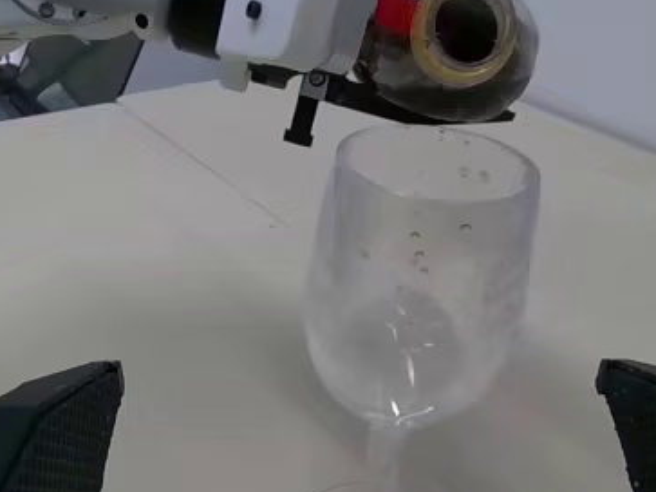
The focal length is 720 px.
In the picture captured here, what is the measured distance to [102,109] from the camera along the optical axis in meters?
0.721

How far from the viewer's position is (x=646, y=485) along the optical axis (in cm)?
9.1

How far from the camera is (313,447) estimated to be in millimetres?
337

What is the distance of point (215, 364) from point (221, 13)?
0.200 m

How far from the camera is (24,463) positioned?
0.066m

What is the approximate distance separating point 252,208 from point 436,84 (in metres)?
0.331

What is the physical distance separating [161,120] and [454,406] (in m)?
0.547

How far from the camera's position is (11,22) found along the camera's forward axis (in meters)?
0.261

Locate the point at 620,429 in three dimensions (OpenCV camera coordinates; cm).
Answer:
(4.1, 2.6, 10.0)

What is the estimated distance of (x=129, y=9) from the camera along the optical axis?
0.260 metres

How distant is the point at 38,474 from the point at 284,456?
274 millimetres

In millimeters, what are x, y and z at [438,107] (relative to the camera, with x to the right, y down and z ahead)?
(36, -45, 244)

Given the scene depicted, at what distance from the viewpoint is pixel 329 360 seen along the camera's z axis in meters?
0.232

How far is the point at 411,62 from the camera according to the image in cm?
23.6

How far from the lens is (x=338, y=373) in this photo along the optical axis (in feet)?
0.763

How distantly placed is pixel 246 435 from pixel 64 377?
0.865 feet

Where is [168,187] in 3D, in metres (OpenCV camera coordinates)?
(-0.129, -0.047, 0.577)
